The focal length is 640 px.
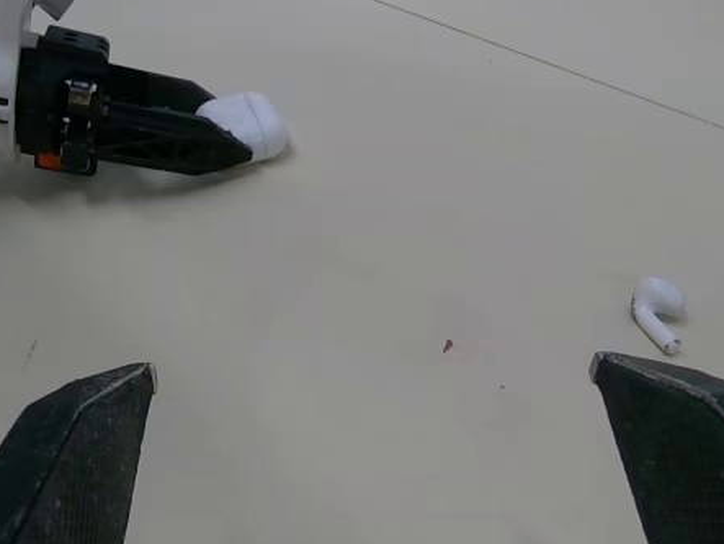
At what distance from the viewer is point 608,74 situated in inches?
15.25

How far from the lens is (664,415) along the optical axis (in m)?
0.085

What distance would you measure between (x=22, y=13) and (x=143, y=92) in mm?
77

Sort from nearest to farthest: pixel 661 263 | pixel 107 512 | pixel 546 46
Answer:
pixel 107 512, pixel 661 263, pixel 546 46

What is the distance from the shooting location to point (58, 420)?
71 mm

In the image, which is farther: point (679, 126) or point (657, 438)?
point (679, 126)

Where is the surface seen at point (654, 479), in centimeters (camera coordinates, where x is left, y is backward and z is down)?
(-3.9, -8.6, 2.8)

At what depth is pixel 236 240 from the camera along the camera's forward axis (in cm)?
28.0

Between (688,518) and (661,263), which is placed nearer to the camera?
(688,518)

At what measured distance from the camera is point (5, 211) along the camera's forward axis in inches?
11.88

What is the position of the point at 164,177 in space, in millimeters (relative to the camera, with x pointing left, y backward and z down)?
(100, -319, -48)

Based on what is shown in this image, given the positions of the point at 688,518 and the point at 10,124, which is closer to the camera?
the point at 688,518

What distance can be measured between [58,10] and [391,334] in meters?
0.201

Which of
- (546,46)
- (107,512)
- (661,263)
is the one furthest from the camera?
(546,46)

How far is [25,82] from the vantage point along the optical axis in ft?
0.895

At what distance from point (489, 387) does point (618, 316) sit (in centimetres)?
6.1

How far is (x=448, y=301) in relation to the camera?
0.245 metres

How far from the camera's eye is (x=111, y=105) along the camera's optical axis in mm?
291

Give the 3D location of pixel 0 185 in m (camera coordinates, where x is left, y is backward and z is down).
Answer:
(0.187, -0.319, -0.045)

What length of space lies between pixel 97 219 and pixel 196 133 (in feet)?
0.205

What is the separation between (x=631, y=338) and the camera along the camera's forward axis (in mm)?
228

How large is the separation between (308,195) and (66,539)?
249 mm
